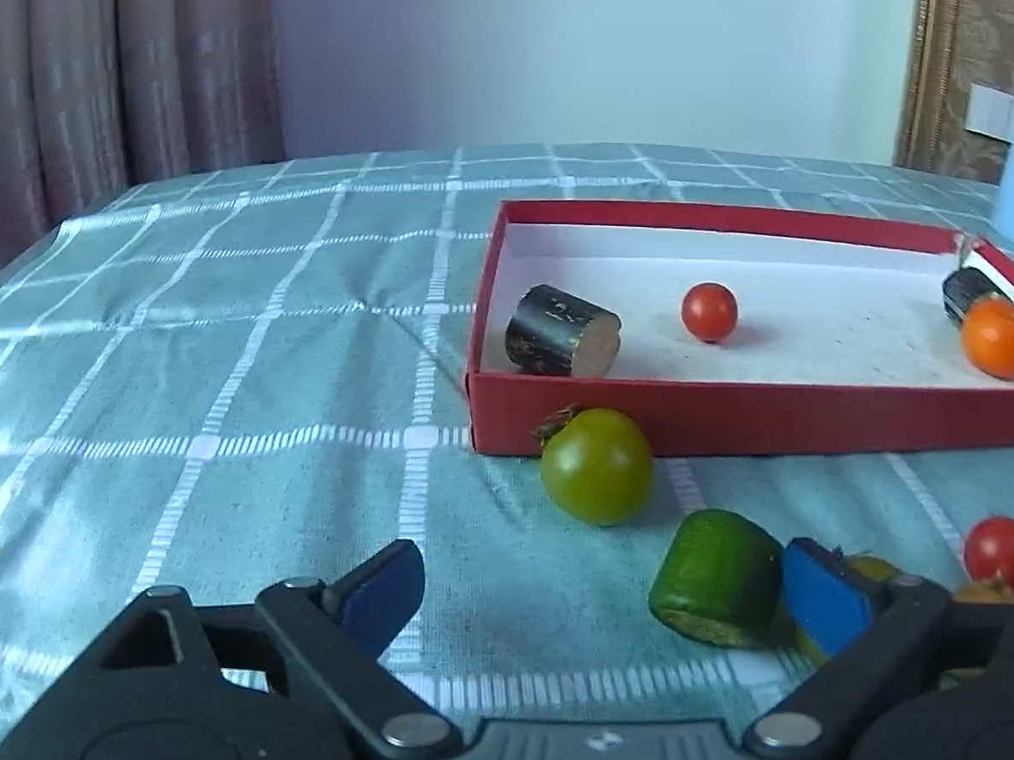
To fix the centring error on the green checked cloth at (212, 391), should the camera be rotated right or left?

left

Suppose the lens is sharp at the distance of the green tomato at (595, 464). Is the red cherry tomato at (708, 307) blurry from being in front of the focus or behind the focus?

behind the focus

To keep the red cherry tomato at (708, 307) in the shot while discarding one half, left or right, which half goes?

left

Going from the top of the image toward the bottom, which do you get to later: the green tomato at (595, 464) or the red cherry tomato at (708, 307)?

the green tomato

